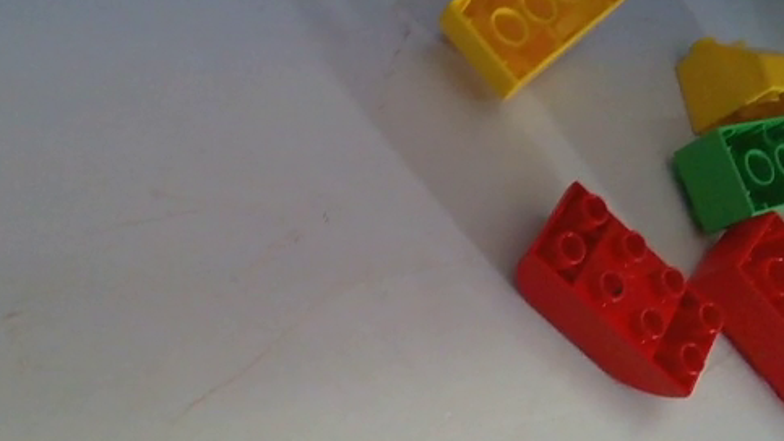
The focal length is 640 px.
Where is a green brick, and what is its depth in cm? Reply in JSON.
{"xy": [747, 169], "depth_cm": 21.0}
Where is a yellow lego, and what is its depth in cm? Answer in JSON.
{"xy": [531, 10], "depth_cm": 19.7}
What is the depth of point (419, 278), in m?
0.182
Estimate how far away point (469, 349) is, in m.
0.182
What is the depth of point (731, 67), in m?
0.222
